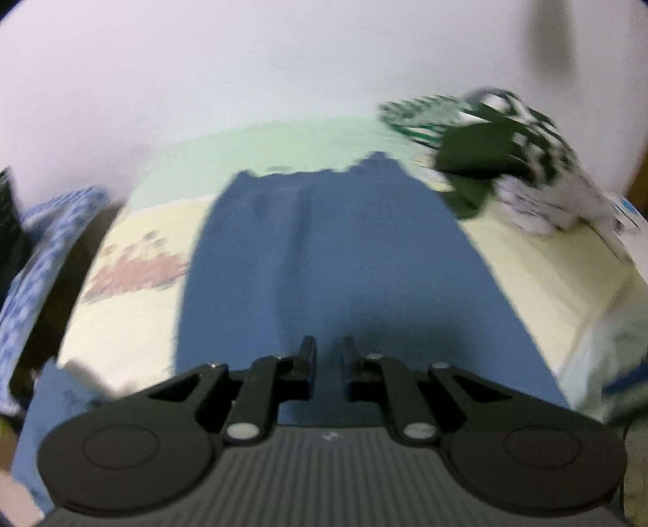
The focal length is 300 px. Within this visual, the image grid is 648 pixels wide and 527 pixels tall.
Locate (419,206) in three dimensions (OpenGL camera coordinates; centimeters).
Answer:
(9.6, 7.1, -32.7)

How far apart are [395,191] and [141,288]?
302 millimetres

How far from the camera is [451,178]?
414mm

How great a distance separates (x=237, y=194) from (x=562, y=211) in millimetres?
450

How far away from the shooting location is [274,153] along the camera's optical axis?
456mm

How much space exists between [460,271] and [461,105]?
376 millimetres

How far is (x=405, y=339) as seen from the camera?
22.0 cm

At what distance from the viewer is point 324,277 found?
26.9 centimetres

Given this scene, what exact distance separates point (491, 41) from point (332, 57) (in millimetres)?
354

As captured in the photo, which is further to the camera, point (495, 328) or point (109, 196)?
point (109, 196)

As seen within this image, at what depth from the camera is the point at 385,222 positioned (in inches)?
12.11

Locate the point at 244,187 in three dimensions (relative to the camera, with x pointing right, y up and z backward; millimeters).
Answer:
(-117, 106, -370)

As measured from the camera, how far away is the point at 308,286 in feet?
0.86

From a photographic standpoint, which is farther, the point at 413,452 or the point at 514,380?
the point at 514,380

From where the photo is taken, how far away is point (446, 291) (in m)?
0.25

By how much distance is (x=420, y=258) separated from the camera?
0.27 meters

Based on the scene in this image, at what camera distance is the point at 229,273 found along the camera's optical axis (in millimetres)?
272

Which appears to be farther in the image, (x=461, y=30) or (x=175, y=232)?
(x=461, y=30)

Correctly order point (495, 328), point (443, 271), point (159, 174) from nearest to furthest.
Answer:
point (495, 328)
point (443, 271)
point (159, 174)

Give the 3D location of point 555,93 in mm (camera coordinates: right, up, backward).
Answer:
(577, 458, -527)

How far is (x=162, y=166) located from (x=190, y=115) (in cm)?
12.2

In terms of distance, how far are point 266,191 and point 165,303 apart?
0.612 feet

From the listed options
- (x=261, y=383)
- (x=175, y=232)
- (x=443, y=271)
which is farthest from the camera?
(x=175, y=232)
